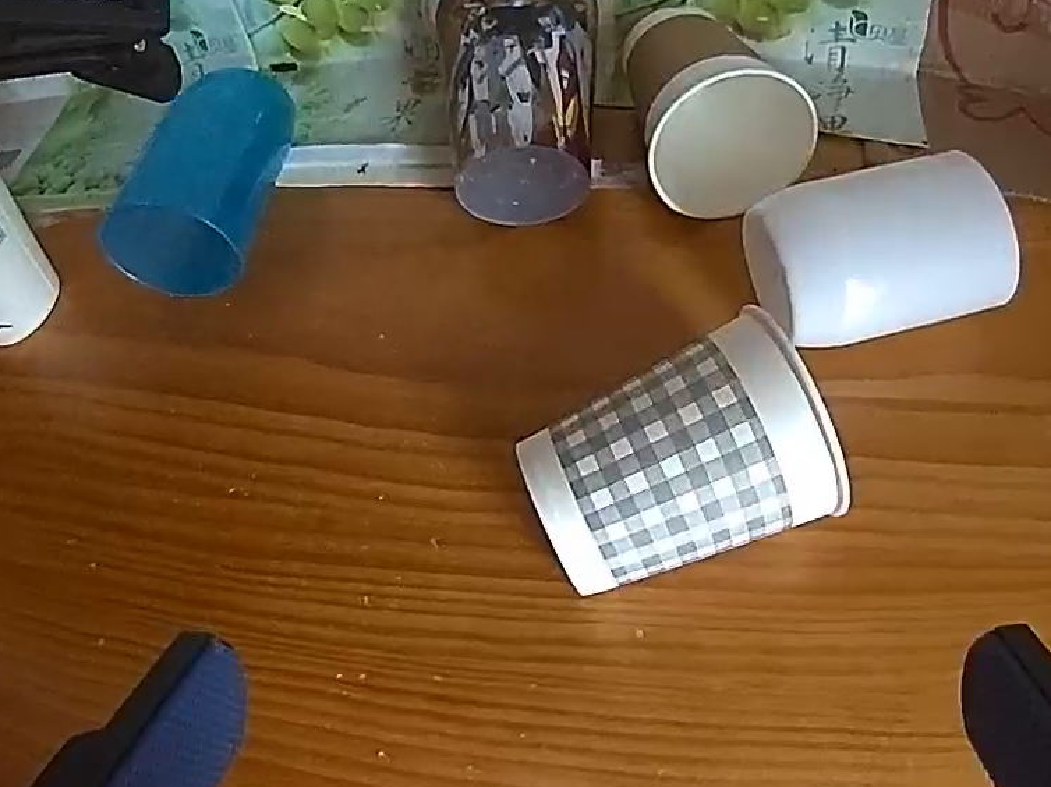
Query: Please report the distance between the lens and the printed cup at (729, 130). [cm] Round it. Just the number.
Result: 33
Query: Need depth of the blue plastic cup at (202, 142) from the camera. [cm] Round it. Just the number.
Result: 34
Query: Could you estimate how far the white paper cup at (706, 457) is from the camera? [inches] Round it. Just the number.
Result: 10
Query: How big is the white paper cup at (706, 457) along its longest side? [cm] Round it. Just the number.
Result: 9
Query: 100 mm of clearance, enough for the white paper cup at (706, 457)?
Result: yes
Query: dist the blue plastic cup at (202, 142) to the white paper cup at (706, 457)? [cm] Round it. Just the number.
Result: 26
